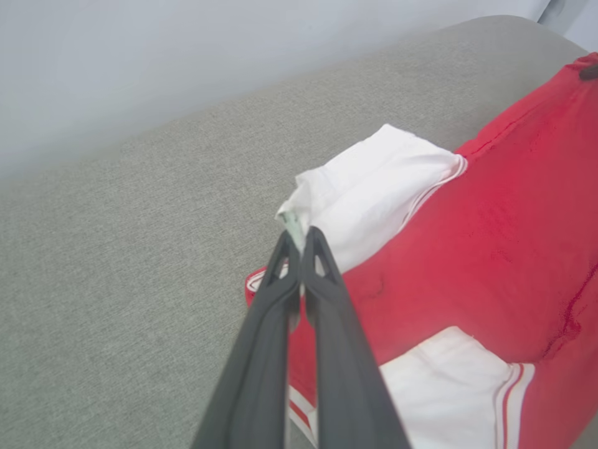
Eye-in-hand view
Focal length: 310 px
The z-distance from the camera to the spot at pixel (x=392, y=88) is 14.9 in.
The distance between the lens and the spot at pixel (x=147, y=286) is 9.8 in.
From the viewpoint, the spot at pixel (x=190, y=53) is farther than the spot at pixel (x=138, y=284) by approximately 7.9 in.
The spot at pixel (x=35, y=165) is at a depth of 18.0 in.
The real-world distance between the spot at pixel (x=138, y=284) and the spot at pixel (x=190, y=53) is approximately 14.3 in.
